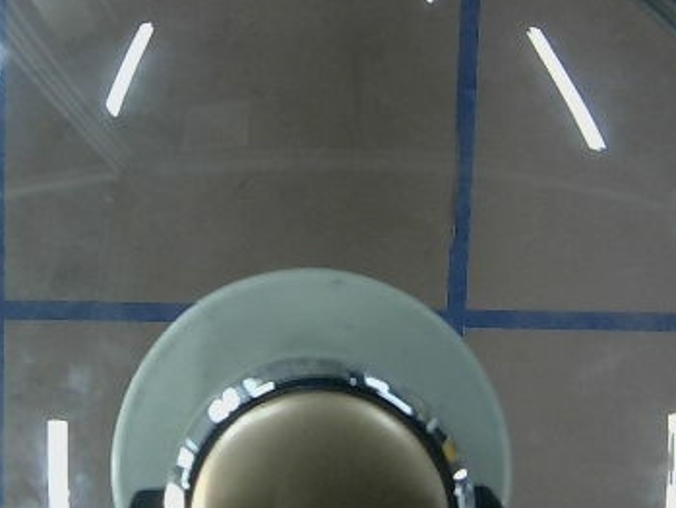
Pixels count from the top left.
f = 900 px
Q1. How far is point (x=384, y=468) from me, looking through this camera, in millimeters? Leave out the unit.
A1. 143

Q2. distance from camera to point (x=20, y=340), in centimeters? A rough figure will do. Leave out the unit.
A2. 41

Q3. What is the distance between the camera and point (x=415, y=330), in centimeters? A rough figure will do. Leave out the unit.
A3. 17

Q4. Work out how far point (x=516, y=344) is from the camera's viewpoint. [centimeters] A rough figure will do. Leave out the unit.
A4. 47

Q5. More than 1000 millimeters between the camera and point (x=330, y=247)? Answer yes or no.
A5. no

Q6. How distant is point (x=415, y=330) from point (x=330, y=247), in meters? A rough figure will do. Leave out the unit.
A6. 0.28

